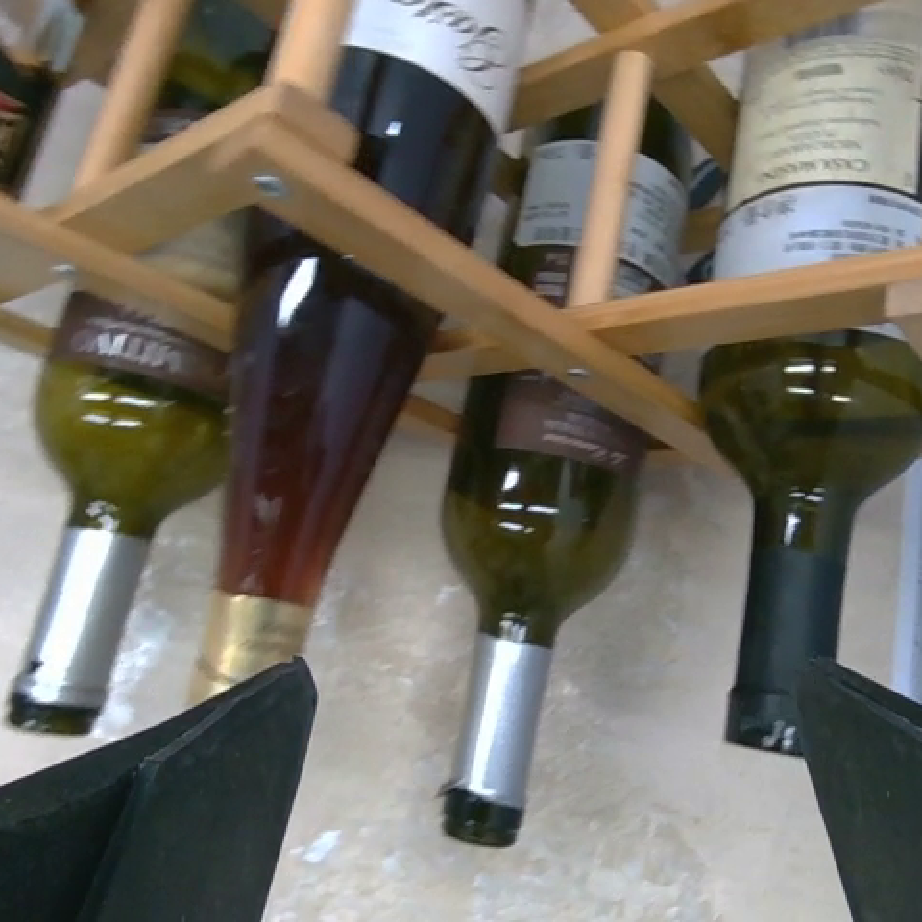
[request] If the robot grabbed at the view's centre and missed the wine rack located at <266, 154>, on which side of the wine rack located at <266, 154> did that attempt land, right or left?
[reply] right
[request] Measuring x from the photo's centre, increasing to the left, is the wine rack located at <266, 154>'s horizontal error negative or positive?
[reply] positive
